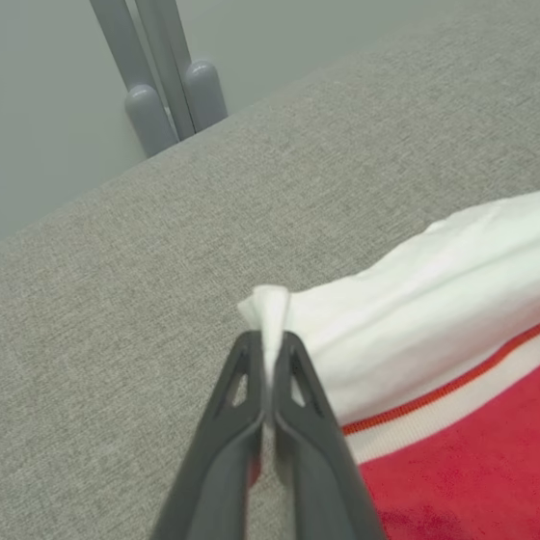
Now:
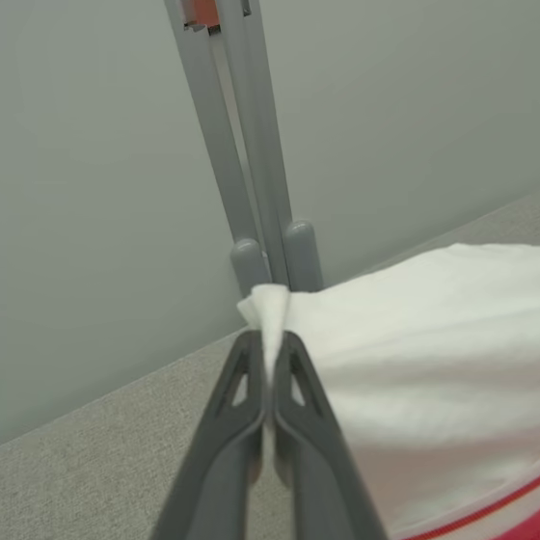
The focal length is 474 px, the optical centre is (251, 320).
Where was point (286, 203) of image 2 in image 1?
[183, 46]
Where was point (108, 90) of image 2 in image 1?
out of view
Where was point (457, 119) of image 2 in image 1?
out of view
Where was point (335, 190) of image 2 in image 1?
[235, 24]
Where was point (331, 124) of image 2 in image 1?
out of view
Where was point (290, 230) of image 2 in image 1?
[190, 74]
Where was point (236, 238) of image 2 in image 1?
[129, 85]
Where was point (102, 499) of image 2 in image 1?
out of view
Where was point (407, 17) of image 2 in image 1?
out of view
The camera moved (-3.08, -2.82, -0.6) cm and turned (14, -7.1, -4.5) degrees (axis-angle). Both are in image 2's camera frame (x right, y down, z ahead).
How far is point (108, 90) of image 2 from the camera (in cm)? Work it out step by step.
Match in image 1: out of view, so can't triangulate
Depth ≈ 42.0 cm
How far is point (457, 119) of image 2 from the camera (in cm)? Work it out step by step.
Match in image 1: out of view, so can't triangulate
Depth ≈ 57.2 cm
